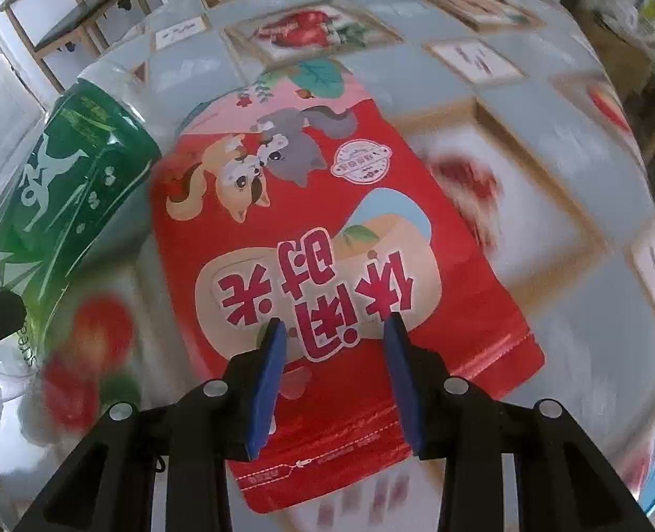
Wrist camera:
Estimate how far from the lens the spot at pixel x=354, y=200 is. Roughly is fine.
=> 14 cm.
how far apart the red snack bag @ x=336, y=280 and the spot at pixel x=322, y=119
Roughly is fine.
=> 9 cm.
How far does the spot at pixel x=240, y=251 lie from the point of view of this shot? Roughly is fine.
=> 14 cm.
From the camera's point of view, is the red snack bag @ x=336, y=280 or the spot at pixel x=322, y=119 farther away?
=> The spot at pixel x=322, y=119.
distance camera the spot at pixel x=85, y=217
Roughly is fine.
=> 12 cm.
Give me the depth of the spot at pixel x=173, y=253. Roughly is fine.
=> 14 cm.
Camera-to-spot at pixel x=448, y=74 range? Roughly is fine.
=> 19 cm.
